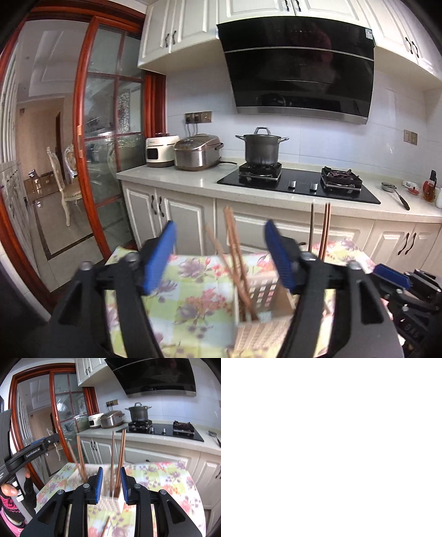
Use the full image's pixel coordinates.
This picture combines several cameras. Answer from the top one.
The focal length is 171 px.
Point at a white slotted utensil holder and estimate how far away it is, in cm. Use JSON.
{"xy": [262, 297], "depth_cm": 22.4}
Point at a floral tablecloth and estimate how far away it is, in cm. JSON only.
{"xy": [190, 297], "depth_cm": 31.3}
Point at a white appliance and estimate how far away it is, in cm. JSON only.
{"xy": [160, 151], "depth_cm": 112.6}
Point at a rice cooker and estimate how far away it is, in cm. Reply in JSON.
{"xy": [198, 153], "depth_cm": 101.4}
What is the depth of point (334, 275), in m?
0.061
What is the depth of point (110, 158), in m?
1.155
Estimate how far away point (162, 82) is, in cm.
134.8
